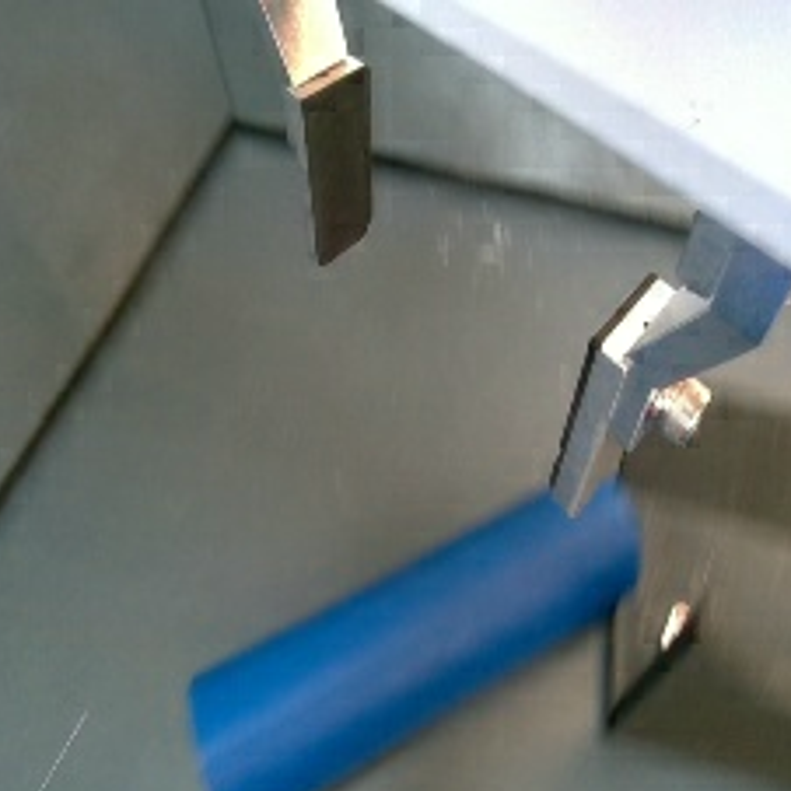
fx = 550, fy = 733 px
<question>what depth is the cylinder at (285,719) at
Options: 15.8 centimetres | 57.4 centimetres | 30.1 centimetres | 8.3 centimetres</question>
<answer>15.8 centimetres</answer>
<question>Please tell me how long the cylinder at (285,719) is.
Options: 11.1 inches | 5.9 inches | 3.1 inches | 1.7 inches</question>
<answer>5.9 inches</answer>
